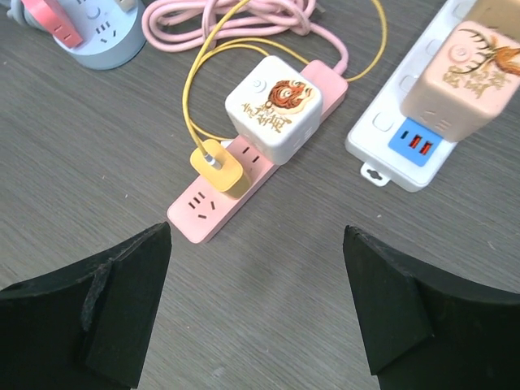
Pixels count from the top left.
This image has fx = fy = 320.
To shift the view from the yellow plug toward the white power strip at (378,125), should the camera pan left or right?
right

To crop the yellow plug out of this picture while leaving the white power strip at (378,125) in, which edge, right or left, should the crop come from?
left

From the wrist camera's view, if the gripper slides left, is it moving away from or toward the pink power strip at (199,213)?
toward

